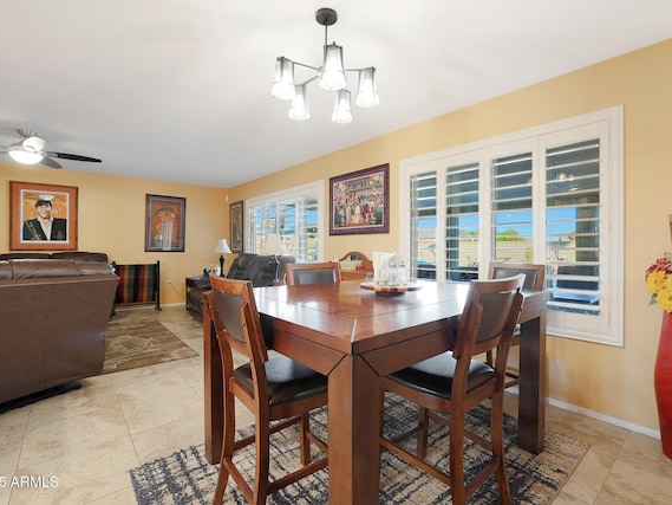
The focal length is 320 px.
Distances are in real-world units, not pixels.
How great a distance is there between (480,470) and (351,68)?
2540mm

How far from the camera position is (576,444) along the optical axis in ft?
5.92

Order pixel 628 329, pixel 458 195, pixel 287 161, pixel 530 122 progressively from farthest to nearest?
1. pixel 287 161
2. pixel 458 195
3. pixel 530 122
4. pixel 628 329

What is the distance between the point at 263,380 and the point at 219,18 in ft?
6.15

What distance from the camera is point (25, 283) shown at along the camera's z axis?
213cm

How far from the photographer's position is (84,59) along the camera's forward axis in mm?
2234

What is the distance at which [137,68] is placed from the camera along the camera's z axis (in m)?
2.33

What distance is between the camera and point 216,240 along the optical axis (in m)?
6.96

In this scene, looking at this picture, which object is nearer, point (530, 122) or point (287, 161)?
point (530, 122)

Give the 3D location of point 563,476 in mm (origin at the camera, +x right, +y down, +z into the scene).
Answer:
(1124, 1097, 1544)

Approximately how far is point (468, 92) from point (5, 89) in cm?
366

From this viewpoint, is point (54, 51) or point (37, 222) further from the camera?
point (37, 222)

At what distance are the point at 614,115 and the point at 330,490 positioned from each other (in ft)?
8.67

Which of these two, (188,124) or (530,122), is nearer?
(530,122)

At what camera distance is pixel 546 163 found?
2.33m

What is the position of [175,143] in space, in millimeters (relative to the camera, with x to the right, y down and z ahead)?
(-1911, -1304, 3983)

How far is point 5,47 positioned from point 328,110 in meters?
2.17

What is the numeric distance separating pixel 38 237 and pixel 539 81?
696cm

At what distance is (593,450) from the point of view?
5.75 ft

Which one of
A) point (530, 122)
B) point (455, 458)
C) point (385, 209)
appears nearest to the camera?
point (455, 458)

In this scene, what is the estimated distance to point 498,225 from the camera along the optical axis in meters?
2.60

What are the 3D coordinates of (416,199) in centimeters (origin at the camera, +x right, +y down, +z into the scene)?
(83, -54, 327)

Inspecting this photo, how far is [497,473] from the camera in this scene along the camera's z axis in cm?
132
